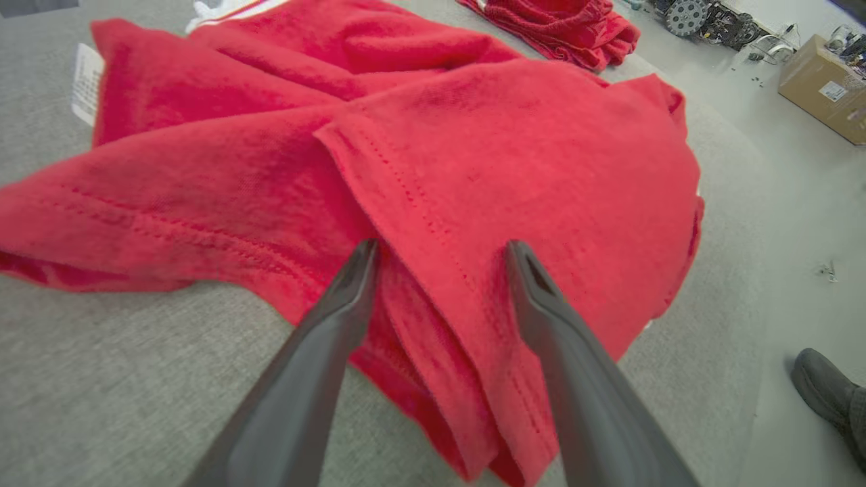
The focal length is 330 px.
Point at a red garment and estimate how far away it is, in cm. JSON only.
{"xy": [338, 122], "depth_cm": 9.9}
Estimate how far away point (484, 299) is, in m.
0.10
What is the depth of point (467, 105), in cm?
11.5
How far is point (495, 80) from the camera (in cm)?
11.9
